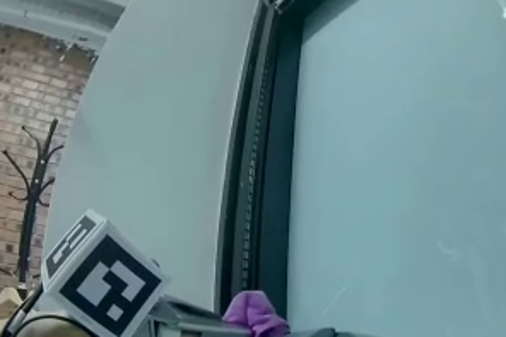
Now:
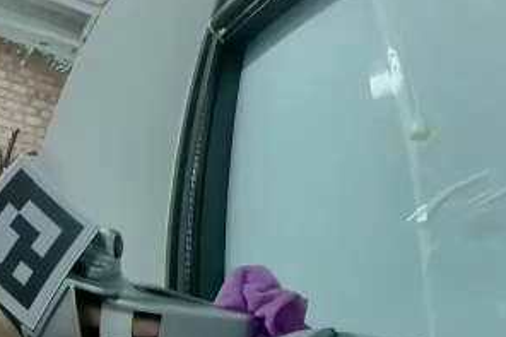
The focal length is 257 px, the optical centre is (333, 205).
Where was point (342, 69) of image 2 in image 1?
[443, 28]
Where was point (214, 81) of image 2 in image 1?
[273, 54]
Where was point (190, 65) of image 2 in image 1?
[243, 40]
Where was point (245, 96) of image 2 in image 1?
[307, 72]
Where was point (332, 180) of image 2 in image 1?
[447, 159]
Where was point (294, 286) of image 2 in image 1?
[392, 297]
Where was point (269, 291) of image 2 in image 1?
moved
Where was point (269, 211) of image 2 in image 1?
[351, 200]
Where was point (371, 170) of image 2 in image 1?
[505, 145]
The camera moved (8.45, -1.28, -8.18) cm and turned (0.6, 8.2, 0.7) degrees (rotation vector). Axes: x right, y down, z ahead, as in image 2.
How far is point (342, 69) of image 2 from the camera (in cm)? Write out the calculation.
Same point in image 1: (443, 28)
Lens distortion: too large to triangulate
Depth ≈ 38.6 cm
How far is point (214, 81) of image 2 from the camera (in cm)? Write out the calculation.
Same point in image 1: (273, 54)
Lens distortion: too large to triangulate
Depth ≈ 53.6 cm
